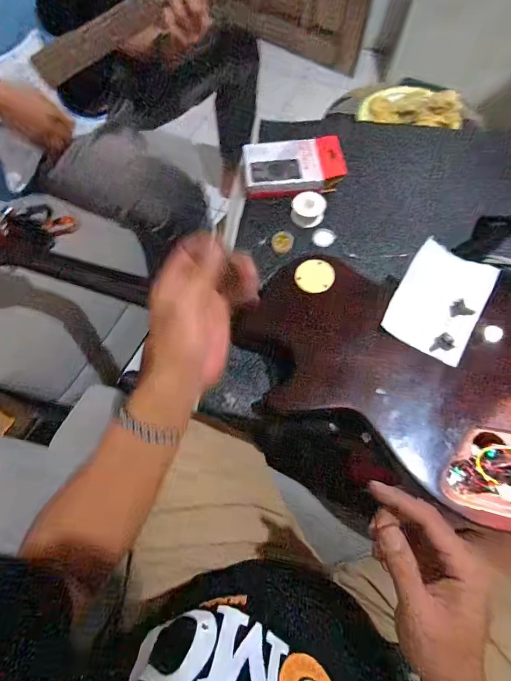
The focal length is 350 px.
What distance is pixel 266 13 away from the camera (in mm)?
1547

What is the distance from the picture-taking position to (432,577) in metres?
0.260

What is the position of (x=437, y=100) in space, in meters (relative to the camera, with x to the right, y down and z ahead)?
(0.436, -0.579, 0.828)

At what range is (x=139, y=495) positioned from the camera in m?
0.351

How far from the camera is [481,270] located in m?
0.468

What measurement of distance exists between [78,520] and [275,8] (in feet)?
6.798

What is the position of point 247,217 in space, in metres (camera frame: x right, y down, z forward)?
(-0.014, -0.218, 0.608)

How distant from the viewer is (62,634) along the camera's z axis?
0.954 feet

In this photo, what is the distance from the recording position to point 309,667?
0.288 metres

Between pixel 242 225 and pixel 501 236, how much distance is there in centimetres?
41.1

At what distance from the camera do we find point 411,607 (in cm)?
25.4

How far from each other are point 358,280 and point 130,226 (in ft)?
1.703

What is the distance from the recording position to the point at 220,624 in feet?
0.850

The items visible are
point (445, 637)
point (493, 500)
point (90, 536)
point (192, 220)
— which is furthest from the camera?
point (192, 220)

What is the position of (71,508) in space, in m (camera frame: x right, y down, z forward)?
(-0.164, 0.149, 0.314)

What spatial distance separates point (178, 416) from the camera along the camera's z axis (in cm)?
30.9

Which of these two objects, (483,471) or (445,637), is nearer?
(445,637)

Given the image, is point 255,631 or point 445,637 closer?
point 445,637

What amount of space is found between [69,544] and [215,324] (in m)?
0.230

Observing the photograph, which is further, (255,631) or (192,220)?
(192,220)

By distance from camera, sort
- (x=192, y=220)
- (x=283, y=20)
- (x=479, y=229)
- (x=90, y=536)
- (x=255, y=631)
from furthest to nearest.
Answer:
(x=283, y=20), (x=192, y=220), (x=479, y=229), (x=90, y=536), (x=255, y=631)

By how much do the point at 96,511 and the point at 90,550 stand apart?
0.105 ft

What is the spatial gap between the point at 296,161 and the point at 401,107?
46.1 cm
